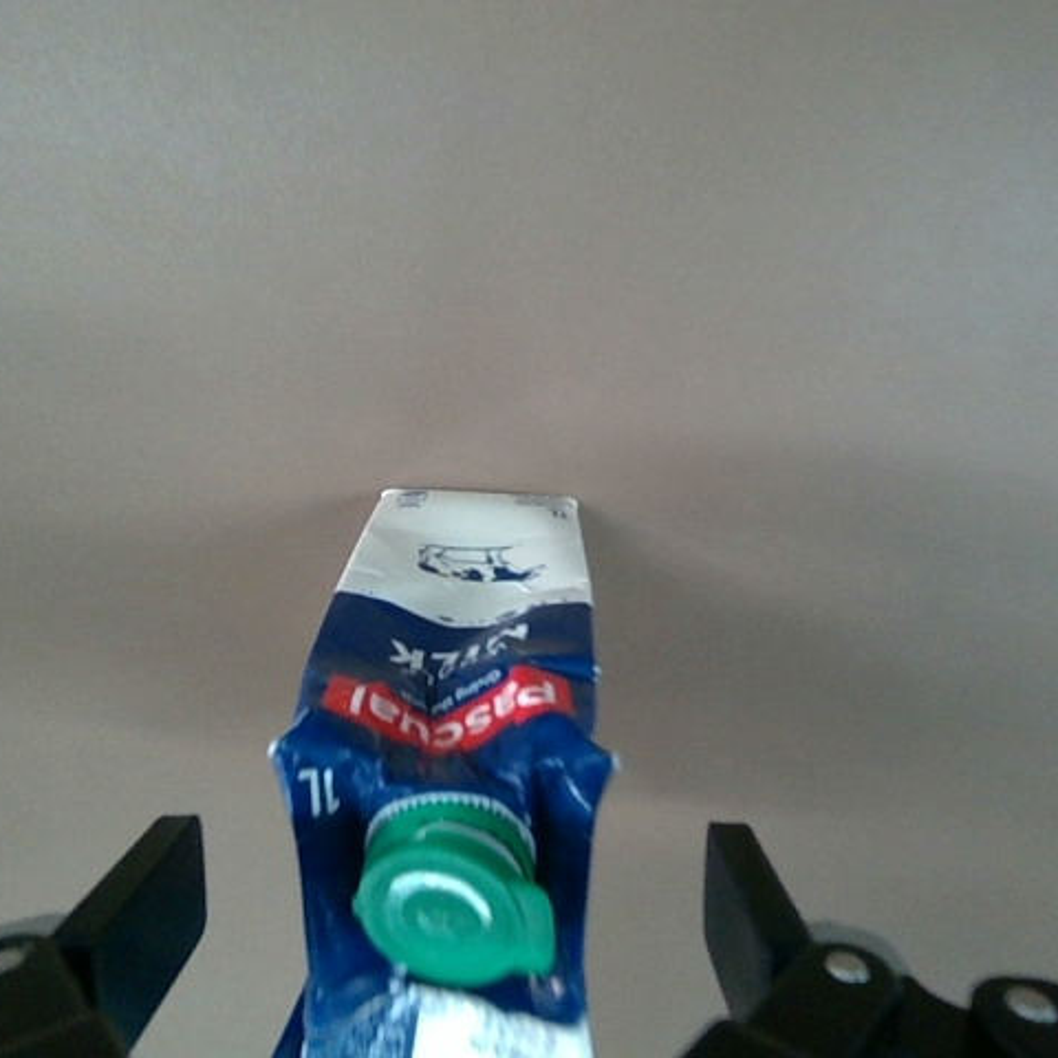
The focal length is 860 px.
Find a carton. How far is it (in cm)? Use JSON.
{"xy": [448, 660], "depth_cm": 19.3}
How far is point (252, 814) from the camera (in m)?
0.369
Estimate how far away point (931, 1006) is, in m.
0.104
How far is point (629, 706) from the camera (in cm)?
35.2
